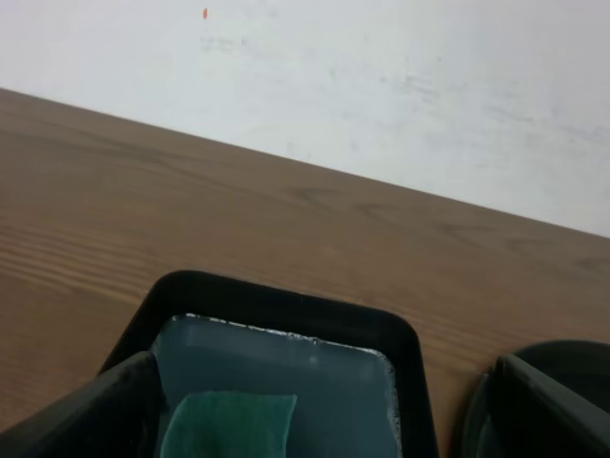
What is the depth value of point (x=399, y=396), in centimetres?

It's about 28.4cm away.

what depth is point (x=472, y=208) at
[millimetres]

It's 599mm away.

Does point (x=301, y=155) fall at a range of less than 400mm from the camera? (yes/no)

no

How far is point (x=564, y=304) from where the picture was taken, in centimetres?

Point (x=564, y=304) sits about 43.9cm away.

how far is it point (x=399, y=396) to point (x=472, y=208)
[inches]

approx 15.4in

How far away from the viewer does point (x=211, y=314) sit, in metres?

About 0.314m from the camera.

